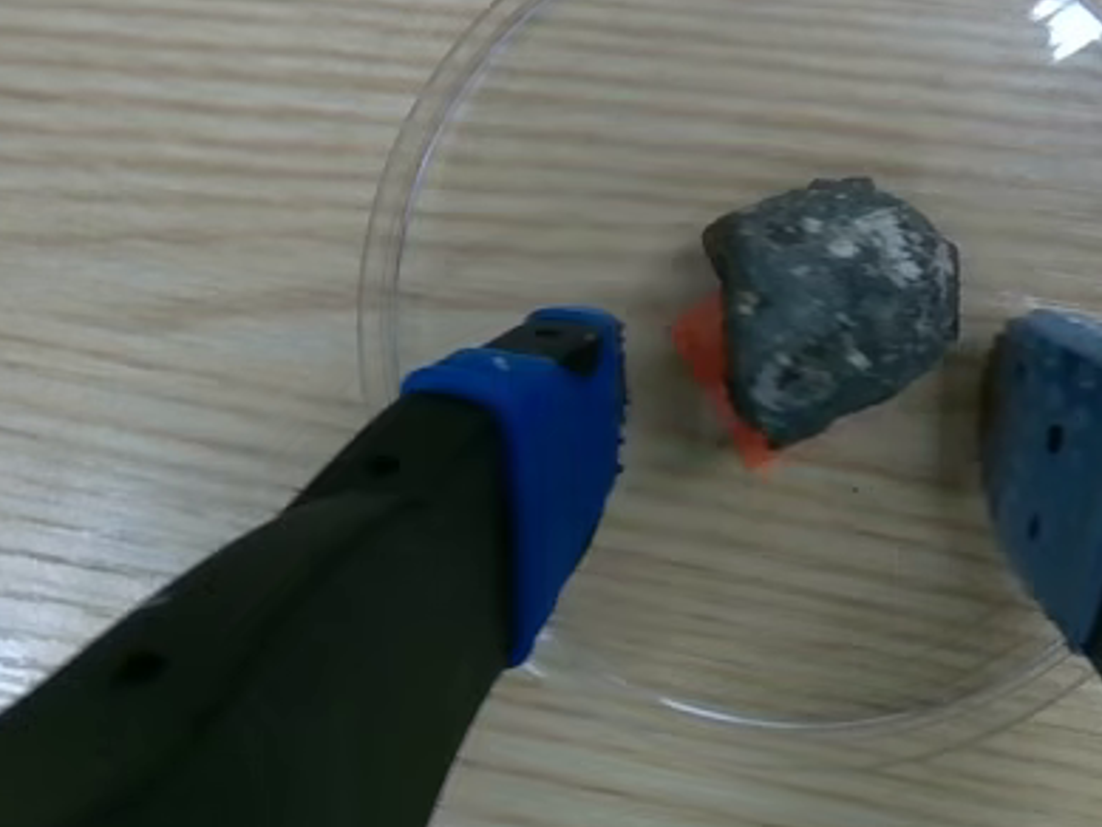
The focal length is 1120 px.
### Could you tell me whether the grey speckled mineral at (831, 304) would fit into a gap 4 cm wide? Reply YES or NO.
YES

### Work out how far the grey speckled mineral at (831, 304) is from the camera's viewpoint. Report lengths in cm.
10.1 cm

